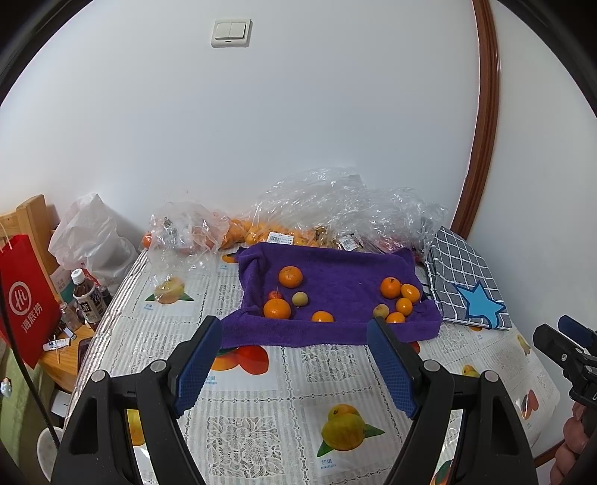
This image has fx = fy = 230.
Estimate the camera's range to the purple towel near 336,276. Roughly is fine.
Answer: approximately 46cm
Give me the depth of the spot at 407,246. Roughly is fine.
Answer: approximately 51cm
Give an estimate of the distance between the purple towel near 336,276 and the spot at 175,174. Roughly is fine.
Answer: approximately 46cm
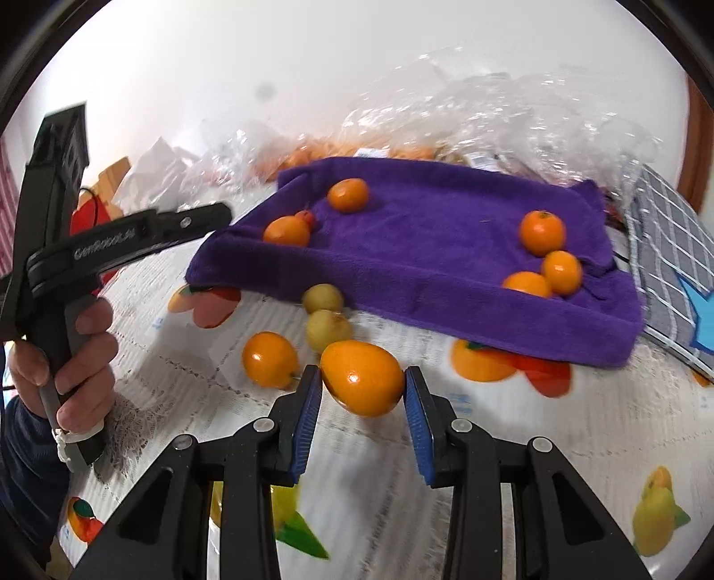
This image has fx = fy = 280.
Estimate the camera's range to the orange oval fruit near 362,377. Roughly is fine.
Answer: approximately 11cm
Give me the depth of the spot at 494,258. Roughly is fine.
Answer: approximately 21cm
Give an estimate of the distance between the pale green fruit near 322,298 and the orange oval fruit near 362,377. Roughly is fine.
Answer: approximately 7cm
